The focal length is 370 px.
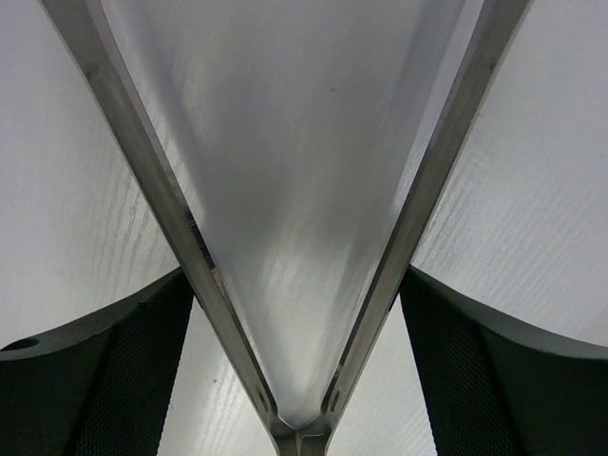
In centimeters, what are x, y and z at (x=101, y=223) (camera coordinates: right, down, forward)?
(-7.8, -0.2, 14.3)

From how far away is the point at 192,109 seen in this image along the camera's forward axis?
124 mm

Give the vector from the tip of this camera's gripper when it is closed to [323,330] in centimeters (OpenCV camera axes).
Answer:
(1.2, 2.6, 1.7)

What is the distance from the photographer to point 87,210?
14.0 cm

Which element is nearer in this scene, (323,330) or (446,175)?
(446,175)

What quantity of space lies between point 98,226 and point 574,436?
0.501 ft

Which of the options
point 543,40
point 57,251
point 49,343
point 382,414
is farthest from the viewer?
point 382,414

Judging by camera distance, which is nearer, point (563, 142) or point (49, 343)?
point (49, 343)

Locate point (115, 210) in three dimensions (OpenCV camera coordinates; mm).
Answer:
(-72, -7, 140)

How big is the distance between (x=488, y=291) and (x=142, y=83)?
6.10 inches

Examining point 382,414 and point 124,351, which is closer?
point 124,351

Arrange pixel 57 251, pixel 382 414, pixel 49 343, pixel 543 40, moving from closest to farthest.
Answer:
pixel 49 343, pixel 543 40, pixel 57 251, pixel 382 414

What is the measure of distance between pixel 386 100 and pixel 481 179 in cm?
4.6

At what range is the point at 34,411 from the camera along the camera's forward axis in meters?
0.061

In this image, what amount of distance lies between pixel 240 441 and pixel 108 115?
0.572ft

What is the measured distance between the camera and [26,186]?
136mm

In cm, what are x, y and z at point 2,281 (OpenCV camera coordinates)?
(-12.6, 2.2, 15.4)

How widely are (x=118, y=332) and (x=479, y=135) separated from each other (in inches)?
4.96

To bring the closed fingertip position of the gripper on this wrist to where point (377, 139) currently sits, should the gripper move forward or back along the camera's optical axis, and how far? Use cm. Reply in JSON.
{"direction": "back", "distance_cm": 2.0}

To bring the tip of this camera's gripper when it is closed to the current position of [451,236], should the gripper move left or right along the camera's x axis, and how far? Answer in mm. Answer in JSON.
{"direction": "right", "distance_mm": 61}

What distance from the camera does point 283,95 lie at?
4.82 inches

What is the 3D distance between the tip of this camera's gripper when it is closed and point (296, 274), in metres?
0.004

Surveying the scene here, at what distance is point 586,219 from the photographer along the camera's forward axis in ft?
0.471

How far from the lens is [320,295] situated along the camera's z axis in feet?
0.518

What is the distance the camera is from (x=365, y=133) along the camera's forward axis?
12.8cm

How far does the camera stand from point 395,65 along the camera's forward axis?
119 millimetres

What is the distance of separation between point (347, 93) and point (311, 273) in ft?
0.231
